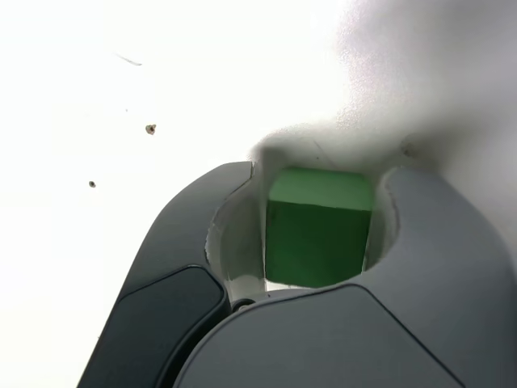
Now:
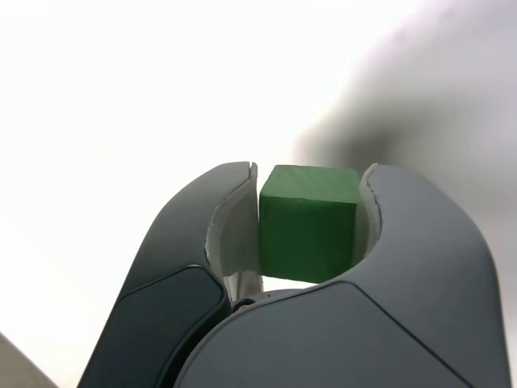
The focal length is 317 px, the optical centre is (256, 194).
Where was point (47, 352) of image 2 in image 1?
out of view
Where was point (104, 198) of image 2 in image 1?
out of view
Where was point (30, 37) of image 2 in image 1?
out of view
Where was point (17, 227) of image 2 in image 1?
out of view
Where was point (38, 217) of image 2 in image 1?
out of view
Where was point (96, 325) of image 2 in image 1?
out of view
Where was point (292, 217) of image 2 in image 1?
moved
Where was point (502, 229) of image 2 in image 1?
out of view
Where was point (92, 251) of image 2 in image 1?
out of view
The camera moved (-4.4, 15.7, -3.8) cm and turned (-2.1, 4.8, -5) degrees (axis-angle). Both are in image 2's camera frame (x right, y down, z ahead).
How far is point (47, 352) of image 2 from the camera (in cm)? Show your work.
In image 1: out of view, so can't triangulate
Estimated depth: about 46.6 cm
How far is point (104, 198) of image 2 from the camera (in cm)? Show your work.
In image 1: out of view, so can't triangulate
Estimated depth: about 32.4 cm
